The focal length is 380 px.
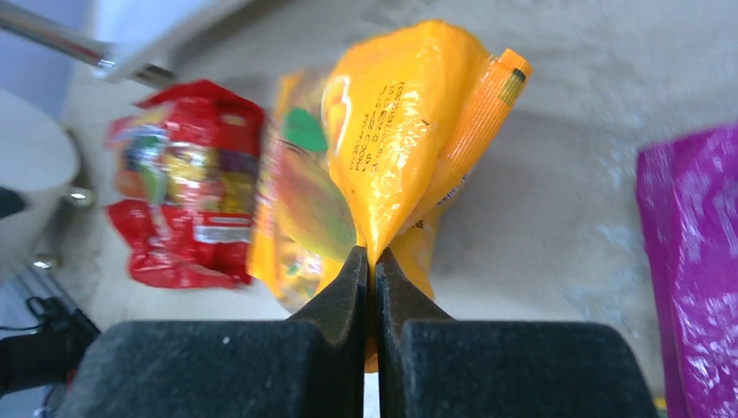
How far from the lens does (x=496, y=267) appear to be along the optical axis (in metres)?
0.217

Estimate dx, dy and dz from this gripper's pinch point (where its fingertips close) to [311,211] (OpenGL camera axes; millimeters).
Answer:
(-28, 17, -23)

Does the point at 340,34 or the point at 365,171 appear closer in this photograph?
the point at 365,171

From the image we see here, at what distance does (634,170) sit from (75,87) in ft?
2.360

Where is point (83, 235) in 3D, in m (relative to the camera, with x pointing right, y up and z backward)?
(-0.394, -0.027, -0.502)

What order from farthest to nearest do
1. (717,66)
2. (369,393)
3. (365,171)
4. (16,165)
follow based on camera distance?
(16,165), (717,66), (365,171), (369,393)

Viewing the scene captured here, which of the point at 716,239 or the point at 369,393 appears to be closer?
the point at 369,393

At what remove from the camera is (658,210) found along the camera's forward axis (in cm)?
15.0

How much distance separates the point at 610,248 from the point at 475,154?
4.35 inches

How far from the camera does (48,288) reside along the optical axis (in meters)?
0.536

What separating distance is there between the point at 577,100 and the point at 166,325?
0.225 metres

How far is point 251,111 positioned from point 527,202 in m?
0.229

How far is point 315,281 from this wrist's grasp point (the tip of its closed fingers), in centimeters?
4.0

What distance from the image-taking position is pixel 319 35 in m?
0.309

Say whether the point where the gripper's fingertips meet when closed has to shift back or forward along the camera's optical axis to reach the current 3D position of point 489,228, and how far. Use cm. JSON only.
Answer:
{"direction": "forward", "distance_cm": 7.2}

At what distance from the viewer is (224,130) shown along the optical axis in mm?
291

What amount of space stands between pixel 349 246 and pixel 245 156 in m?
0.191

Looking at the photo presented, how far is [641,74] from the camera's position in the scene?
0.189 metres

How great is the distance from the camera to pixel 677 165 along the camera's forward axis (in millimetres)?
143

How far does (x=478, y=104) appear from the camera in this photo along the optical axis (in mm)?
126

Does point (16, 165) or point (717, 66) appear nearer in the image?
point (717, 66)

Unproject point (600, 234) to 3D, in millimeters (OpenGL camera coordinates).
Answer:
(115, -10, -192)

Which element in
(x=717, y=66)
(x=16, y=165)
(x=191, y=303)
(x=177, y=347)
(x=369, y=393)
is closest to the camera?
(x=177, y=347)

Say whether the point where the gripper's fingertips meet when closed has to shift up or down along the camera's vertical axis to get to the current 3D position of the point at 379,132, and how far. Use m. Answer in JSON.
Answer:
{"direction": "up", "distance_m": 0.044}

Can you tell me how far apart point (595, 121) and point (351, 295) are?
175 mm

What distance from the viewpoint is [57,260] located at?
532mm

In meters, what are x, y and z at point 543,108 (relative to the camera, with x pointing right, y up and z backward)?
(0.095, 0.061, -0.213)
